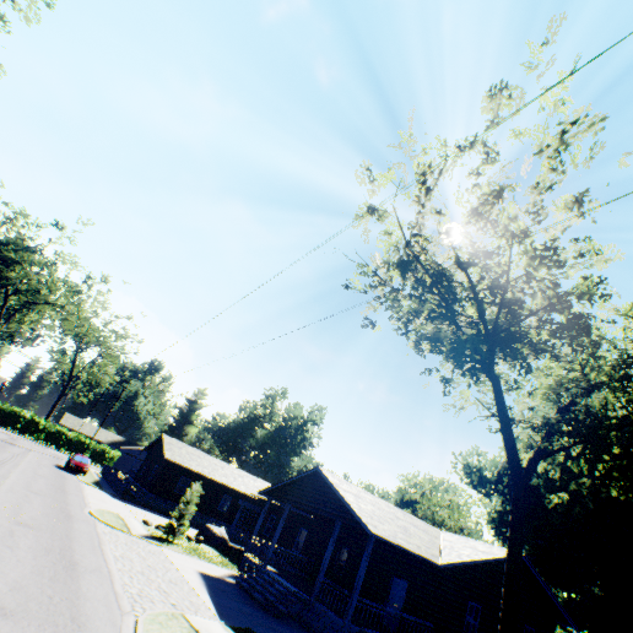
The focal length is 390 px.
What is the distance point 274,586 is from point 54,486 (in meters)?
16.7

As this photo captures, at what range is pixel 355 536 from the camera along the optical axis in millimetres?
23371

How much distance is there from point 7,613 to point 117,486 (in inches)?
1303

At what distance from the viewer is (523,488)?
11997 millimetres

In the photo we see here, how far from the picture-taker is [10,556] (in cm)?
1070

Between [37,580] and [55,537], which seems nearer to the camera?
[37,580]

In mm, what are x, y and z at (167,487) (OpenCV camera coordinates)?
(-14583, 16952, 37966)

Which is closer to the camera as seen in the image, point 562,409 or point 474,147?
point 474,147

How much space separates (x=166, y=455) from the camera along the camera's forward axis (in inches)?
1486

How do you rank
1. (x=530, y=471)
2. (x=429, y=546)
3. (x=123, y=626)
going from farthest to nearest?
(x=429, y=546), (x=530, y=471), (x=123, y=626)

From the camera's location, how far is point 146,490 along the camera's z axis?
125ft

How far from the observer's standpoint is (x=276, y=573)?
2052cm

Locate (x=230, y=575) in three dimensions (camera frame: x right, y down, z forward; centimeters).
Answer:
(-465, 1410, 2047)

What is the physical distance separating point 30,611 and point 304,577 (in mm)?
19754

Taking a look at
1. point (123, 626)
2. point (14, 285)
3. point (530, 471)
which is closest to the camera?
point (123, 626)

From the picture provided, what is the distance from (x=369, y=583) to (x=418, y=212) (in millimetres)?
19410

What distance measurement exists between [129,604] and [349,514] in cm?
989

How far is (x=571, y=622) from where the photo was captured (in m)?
21.1

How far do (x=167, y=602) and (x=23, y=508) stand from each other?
8.85 m

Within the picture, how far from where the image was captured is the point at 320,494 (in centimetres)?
2028

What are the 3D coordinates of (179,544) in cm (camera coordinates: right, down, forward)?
(-833, 1399, 2336)

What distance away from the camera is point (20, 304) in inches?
1746

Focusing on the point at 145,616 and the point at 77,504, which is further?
the point at 77,504
